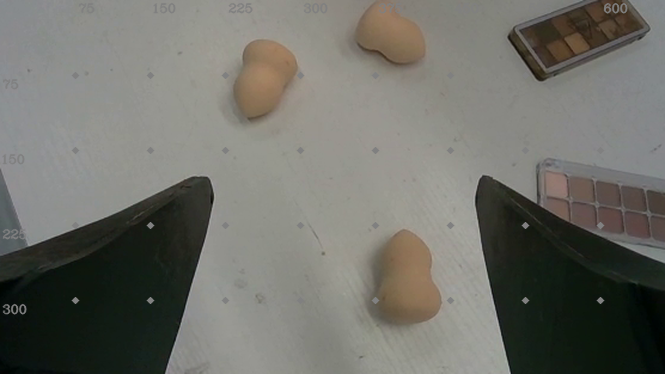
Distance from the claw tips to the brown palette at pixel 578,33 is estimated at 13.6 inches.
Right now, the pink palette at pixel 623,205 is 11.3 inches from the gripper tips.
